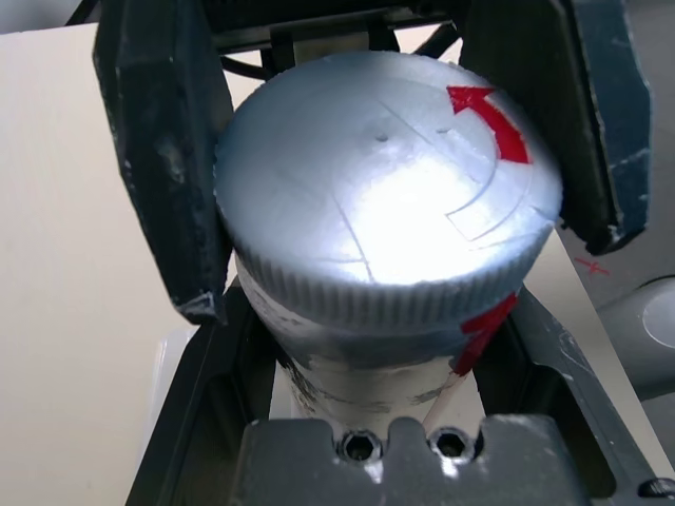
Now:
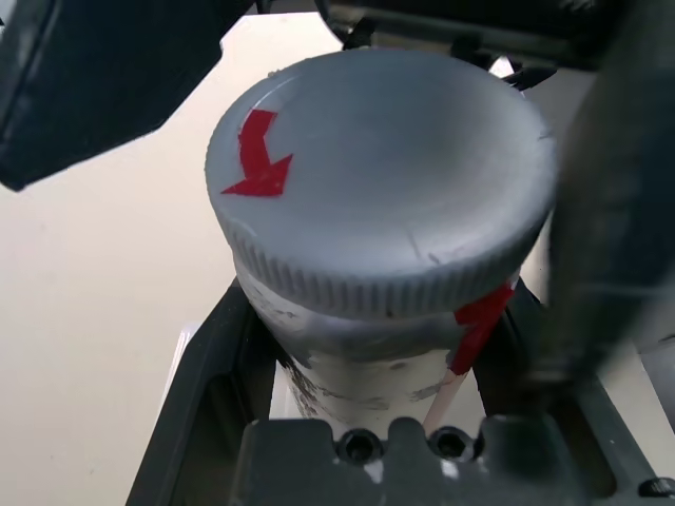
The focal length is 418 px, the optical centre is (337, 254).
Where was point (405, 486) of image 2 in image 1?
on the gripper
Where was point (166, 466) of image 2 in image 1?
on the gripper
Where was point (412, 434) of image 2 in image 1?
on the gripper
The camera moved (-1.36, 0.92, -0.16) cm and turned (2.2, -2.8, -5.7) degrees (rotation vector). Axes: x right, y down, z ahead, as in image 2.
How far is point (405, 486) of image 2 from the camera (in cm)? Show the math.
Match in image 1: it moves with the camera, so can't triangulate
Estimated depth ≈ 5.4 cm
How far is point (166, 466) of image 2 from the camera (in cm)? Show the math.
Match in image 1: it moves with the camera, so can't triangulate
Estimated depth ≈ 6.5 cm
